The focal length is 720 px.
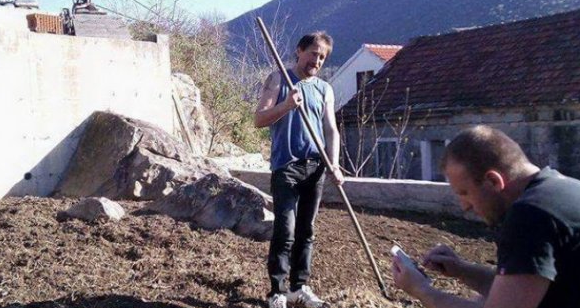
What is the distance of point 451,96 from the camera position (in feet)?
52.6

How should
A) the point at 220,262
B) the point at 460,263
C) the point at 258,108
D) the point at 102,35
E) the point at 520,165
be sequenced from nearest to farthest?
the point at 520,165 < the point at 460,263 < the point at 258,108 < the point at 220,262 < the point at 102,35

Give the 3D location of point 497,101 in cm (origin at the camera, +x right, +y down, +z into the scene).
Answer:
(424, -107, 1480)

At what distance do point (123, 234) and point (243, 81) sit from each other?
42.4 feet

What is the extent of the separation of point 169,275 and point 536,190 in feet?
10.6

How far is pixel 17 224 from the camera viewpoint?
6.03m

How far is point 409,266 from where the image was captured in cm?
259

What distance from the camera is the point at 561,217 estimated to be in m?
2.05

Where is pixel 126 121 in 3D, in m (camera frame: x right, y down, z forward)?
(-1.90, -0.38, 8.38)

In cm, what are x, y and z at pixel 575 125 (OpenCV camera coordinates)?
(536, -53, 1361)

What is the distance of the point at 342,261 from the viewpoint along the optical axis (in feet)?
17.9

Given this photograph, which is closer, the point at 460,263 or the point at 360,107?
the point at 460,263

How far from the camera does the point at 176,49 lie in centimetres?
1501

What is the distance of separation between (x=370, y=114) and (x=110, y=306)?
39.6 feet

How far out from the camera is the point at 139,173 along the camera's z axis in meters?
7.62

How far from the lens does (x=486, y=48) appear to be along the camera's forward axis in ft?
55.8

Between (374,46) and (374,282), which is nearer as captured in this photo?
(374,282)

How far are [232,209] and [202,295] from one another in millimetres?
1607

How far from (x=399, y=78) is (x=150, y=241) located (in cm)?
1339

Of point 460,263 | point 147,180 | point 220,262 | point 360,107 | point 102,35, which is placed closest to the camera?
point 460,263

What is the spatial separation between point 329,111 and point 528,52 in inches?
485

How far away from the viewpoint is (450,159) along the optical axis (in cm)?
233

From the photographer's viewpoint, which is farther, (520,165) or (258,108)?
(258,108)
